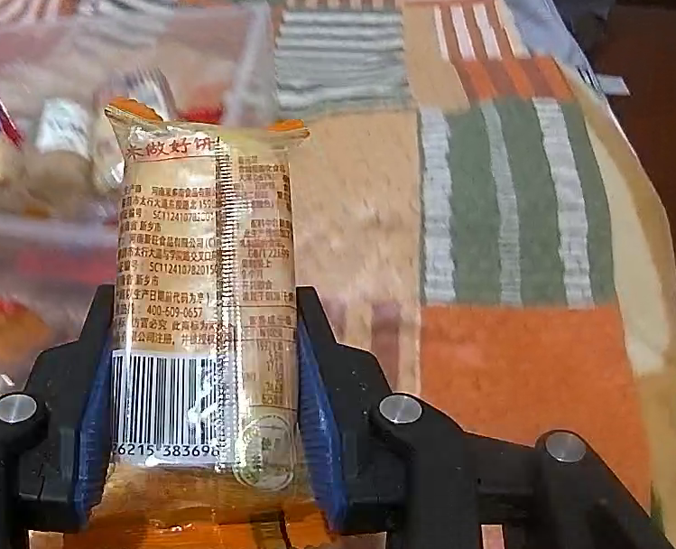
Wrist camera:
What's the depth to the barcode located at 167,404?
Looking through the camera, the barcode located at 167,404 is about 9.0 cm away.

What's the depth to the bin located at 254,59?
Looking through the camera, the bin located at 254,59 is about 24.3 cm away.

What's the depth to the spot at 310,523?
Looking through the camera, the spot at 310,523 is about 9.3 cm away.

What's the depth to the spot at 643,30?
Looking through the camera, the spot at 643,30 is about 155.0 cm away.

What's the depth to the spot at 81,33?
Looking through the camera, the spot at 81,33 is about 27.7 cm away.

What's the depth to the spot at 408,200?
Looking through the camera, the spot at 408,200 is about 27.1 cm away.

